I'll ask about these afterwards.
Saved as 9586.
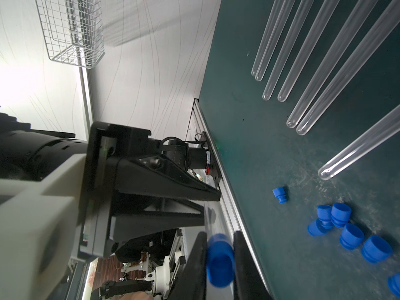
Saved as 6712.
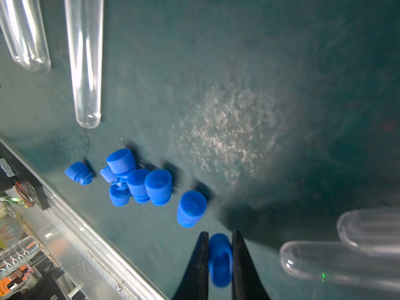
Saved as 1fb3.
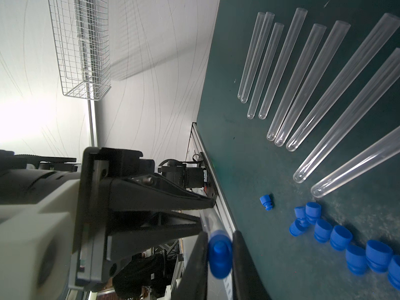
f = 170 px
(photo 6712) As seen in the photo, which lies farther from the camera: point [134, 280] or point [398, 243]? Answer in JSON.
{"value": "point [134, 280]"}
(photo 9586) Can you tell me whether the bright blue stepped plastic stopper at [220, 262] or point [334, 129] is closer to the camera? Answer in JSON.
{"value": "bright blue stepped plastic stopper at [220, 262]"}
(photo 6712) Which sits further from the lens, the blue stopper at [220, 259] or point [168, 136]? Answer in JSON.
{"value": "point [168, 136]"}
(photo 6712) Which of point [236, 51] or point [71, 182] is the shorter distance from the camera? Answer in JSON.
{"value": "point [236, 51]"}
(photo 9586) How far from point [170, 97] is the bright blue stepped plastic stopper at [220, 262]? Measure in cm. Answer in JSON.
{"value_cm": 67.2}
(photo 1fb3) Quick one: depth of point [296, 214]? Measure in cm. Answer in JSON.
{"value_cm": 19.7}
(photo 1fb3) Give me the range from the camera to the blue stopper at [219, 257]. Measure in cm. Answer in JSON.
{"value_cm": 7.9}
